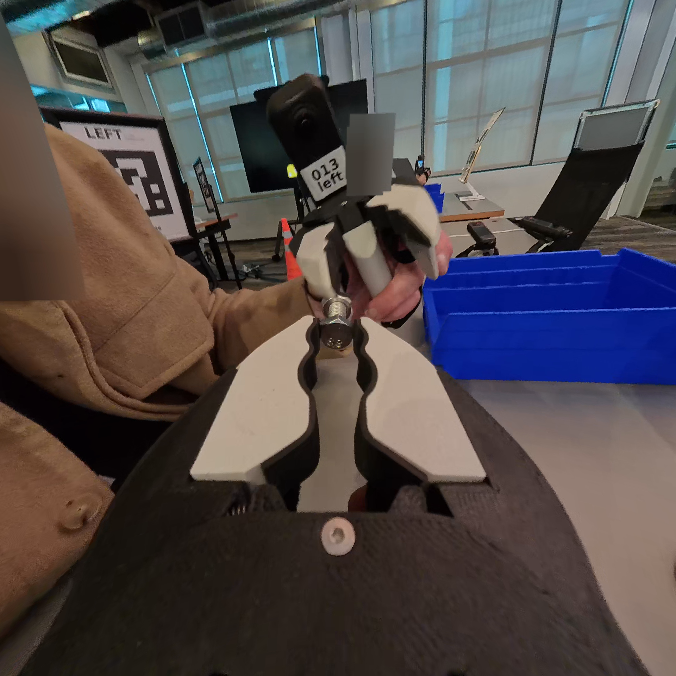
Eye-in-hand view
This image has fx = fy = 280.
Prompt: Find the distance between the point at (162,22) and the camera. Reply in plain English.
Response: Looking through the camera, the point at (162,22) is about 356 cm away.

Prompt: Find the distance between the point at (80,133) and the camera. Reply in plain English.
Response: Looking through the camera, the point at (80,133) is about 62 cm away.

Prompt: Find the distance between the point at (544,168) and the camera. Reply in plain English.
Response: Looking through the camera, the point at (544,168) is about 406 cm away.

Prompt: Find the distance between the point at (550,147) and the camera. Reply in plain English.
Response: Looking through the camera, the point at (550,147) is about 400 cm away.

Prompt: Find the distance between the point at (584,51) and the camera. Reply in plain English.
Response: Looking through the camera, the point at (584,51) is about 348 cm away.

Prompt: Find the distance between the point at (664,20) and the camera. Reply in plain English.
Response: Looking through the camera, the point at (664,20) is about 308 cm away.

